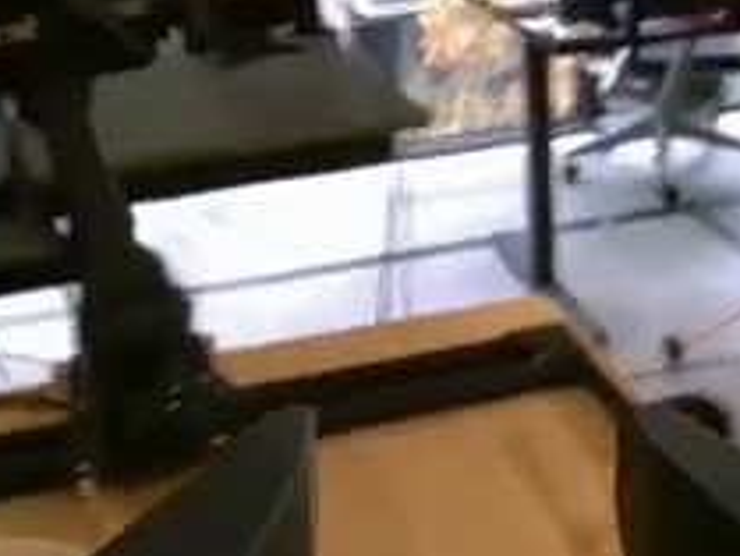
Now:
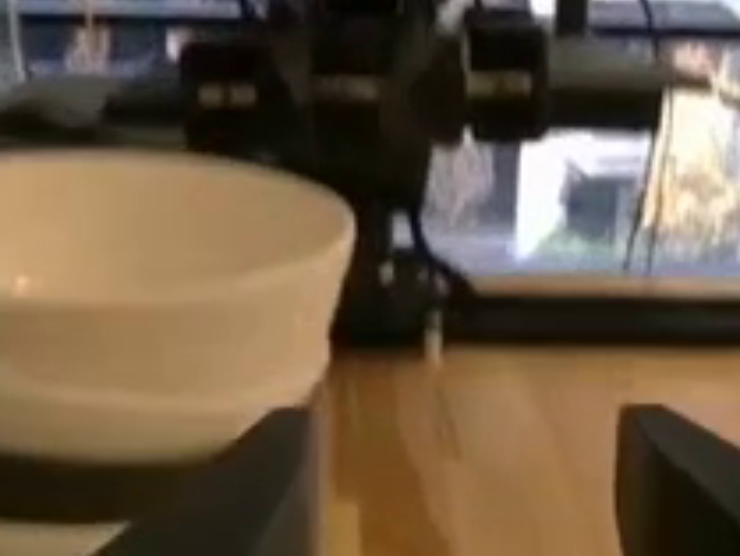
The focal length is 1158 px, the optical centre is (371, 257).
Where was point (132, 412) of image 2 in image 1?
out of view
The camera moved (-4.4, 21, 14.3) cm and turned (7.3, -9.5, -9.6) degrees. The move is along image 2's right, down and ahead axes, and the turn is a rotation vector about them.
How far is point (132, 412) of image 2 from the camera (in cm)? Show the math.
In image 1: out of view, so can't triangulate
Depth: about 27.0 cm
